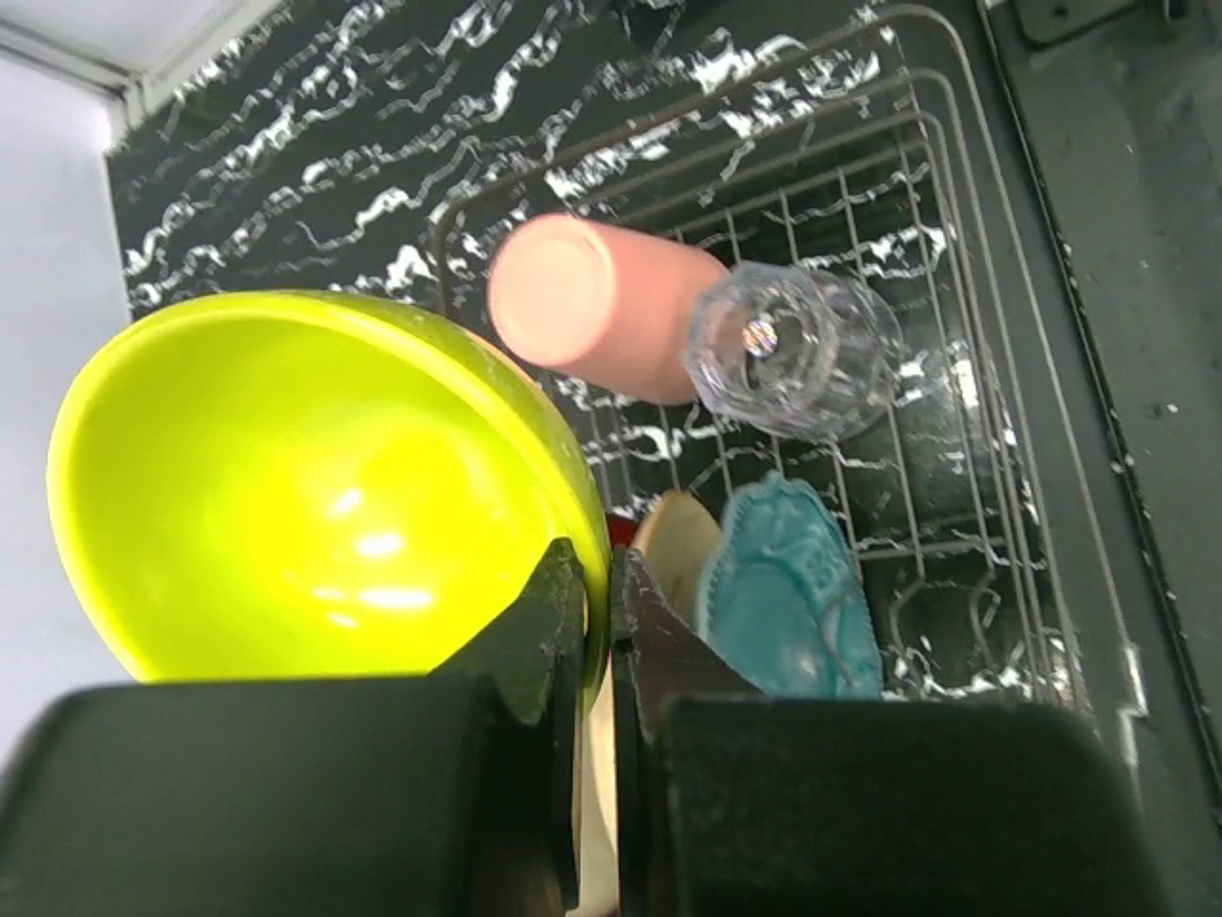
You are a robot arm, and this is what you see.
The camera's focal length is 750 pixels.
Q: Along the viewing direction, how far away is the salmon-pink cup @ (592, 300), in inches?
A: About 11.4 in.
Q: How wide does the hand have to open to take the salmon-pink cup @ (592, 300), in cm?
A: 8.7 cm
